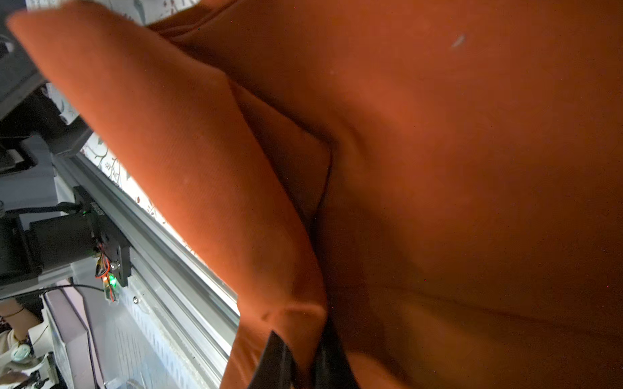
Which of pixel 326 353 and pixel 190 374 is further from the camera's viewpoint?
pixel 190 374

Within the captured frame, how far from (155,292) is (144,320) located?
0.069m

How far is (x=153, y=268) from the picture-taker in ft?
0.852

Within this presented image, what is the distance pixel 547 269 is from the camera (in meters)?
0.070

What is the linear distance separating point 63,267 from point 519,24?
47.4cm

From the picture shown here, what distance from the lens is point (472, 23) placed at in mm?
61

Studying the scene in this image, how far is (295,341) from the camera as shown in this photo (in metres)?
0.071

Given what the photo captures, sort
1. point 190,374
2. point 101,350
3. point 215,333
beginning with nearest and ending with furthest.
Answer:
1. point 215,333
2. point 190,374
3. point 101,350

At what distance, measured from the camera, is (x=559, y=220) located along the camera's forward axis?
2.51 inches

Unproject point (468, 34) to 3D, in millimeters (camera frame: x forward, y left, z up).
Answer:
(61, -42, 40)

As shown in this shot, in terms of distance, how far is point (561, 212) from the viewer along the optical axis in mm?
63

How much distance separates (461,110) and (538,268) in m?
0.052

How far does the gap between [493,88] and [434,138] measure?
0.018 metres

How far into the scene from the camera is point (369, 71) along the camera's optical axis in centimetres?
7.3

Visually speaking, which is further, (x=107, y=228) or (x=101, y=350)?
(x=101, y=350)

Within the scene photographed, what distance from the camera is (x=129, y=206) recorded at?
27.5 centimetres

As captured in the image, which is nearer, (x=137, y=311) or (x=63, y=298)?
(x=137, y=311)

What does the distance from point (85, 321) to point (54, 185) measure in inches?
13.10

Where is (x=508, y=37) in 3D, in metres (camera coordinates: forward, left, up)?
(0.058, -0.050, 0.037)

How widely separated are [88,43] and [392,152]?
3.61 inches

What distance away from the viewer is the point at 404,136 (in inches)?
2.85

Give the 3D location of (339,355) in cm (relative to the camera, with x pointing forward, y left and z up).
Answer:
(6.7, -0.8, -4.4)

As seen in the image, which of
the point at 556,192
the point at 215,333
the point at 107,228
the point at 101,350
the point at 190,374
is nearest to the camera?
the point at 556,192
